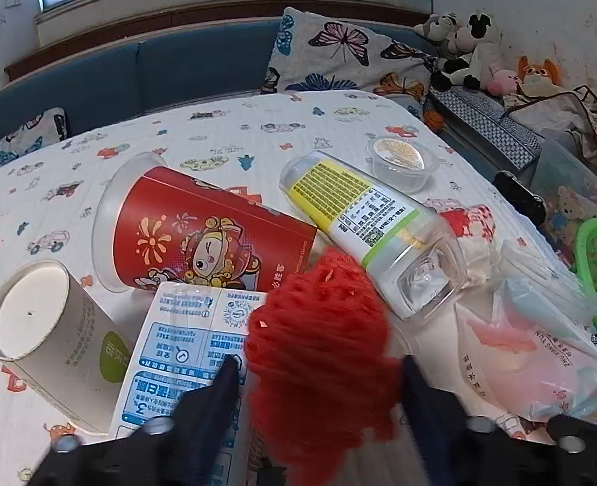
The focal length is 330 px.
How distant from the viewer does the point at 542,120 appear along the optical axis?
0.756 m

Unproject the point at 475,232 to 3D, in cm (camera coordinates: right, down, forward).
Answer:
(11.3, -0.9, 19.2)

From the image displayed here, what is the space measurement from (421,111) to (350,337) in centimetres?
119.3

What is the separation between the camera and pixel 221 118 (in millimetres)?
414

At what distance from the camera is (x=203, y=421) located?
74 millimetres

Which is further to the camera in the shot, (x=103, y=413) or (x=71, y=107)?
(x=71, y=107)

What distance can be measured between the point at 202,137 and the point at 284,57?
0.787 m

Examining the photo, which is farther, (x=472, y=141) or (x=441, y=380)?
(x=472, y=141)

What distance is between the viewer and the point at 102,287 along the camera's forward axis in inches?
8.36

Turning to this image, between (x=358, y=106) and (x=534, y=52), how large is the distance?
0.967 meters

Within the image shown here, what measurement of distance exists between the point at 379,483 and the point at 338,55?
1.135 meters

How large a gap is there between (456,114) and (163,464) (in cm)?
126.3

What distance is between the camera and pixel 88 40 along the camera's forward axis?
1013 mm

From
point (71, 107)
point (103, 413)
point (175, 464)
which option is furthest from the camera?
point (71, 107)

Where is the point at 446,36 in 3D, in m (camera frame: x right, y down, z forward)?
(0.567, -0.845, 1.048)

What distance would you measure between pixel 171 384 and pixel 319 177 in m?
0.145

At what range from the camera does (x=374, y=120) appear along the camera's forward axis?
16.59 inches

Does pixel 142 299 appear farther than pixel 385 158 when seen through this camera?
No

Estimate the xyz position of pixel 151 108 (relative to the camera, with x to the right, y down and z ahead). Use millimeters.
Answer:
(-522, -488, 1038)

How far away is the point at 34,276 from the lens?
11.6 centimetres

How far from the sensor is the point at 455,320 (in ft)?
0.649

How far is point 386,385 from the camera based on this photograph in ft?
0.313

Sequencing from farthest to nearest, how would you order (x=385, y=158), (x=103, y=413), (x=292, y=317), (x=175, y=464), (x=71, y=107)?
(x=71, y=107)
(x=385, y=158)
(x=103, y=413)
(x=292, y=317)
(x=175, y=464)
